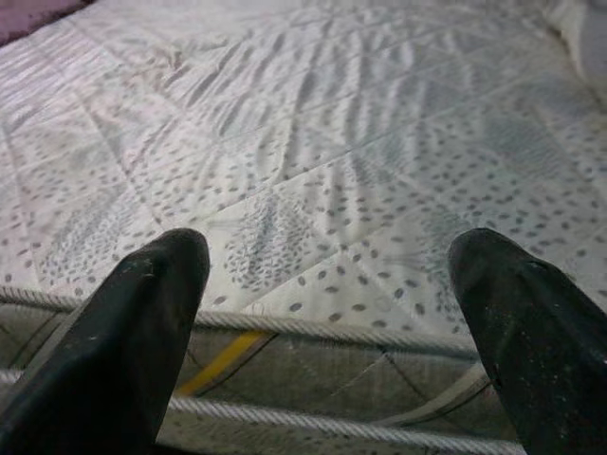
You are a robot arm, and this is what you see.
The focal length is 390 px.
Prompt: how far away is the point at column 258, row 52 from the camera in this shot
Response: Looking through the camera, the point at column 258, row 52 is about 0.608 metres away.

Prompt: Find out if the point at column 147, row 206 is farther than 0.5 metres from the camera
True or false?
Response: False.

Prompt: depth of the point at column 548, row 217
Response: The point at column 548, row 217 is at a depth of 0.304 metres.

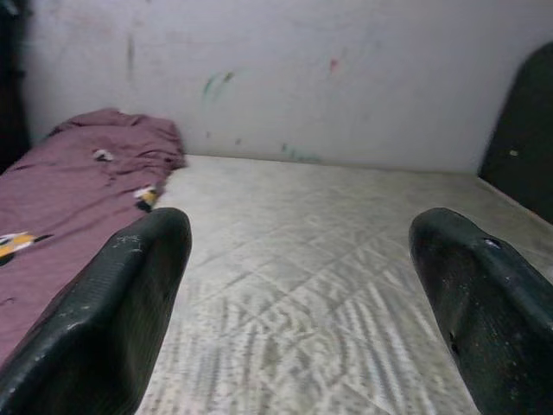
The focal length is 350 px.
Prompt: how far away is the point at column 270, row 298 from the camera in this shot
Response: Looking through the camera, the point at column 270, row 298 is about 0.692 metres away.

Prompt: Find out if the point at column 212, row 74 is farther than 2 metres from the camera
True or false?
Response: False.

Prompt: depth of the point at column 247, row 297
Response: The point at column 247, row 297 is at a depth of 0.688 metres.

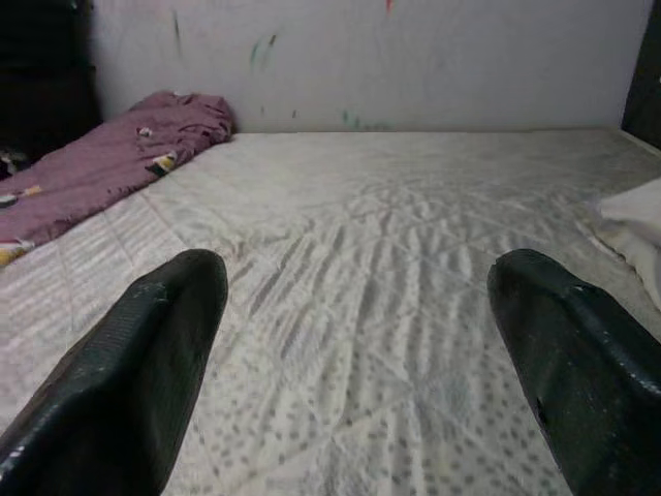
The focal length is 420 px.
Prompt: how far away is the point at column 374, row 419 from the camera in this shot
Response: Looking through the camera, the point at column 374, row 419 is about 0.382 metres away.

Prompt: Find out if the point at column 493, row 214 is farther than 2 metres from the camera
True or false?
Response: False.

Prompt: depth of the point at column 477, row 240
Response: The point at column 477, row 240 is at a depth of 0.682 metres.

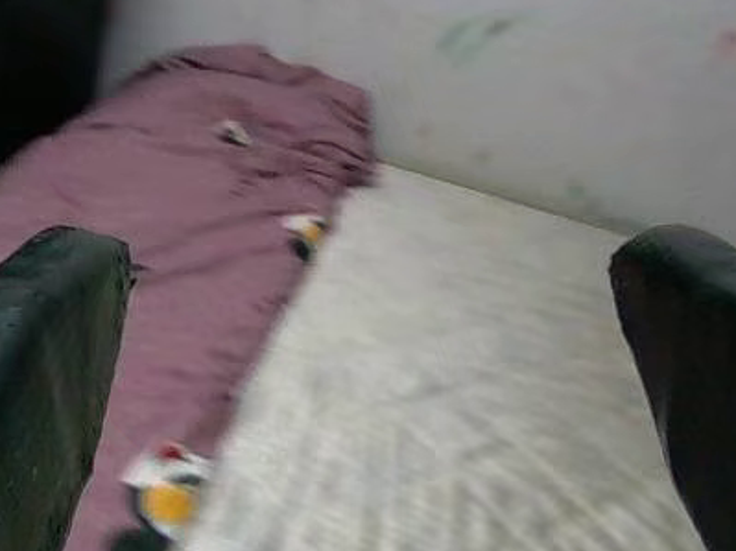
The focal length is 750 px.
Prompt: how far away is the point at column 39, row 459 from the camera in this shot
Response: Looking through the camera, the point at column 39, row 459 is about 0.073 metres away.

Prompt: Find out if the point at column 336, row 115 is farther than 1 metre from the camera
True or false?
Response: True.

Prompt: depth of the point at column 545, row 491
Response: The point at column 545, row 491 is at a depth of 0.754 metres.

